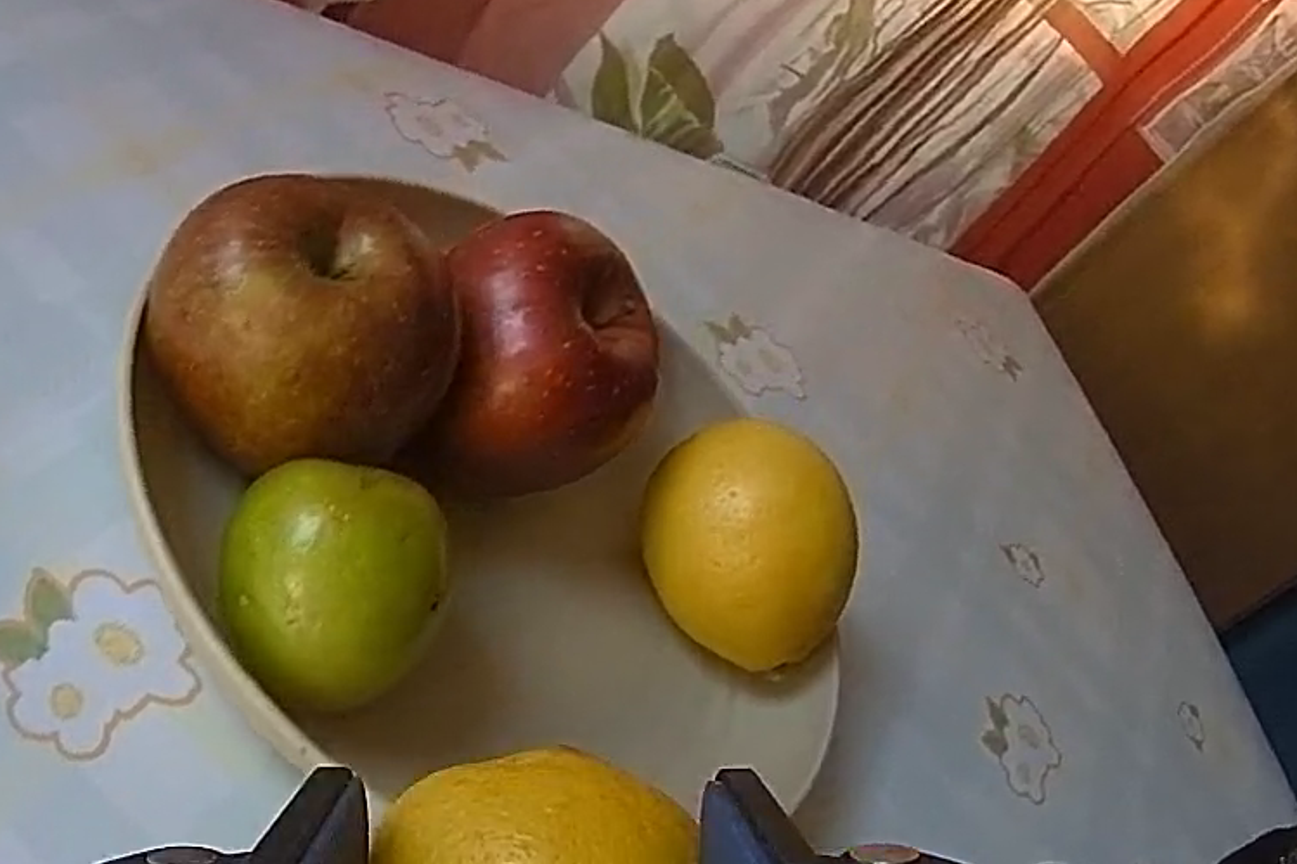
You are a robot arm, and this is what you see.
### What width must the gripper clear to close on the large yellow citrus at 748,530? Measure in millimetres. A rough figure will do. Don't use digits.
fifty-six millimetres

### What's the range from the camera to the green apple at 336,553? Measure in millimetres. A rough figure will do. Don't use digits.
two hundred thirty-four millimetres

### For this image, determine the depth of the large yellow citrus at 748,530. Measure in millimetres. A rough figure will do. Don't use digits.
three hundred eight millimetres

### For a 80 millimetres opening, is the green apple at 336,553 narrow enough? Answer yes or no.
yes

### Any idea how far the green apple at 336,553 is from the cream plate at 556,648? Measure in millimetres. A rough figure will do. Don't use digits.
eighty-nine millimetres

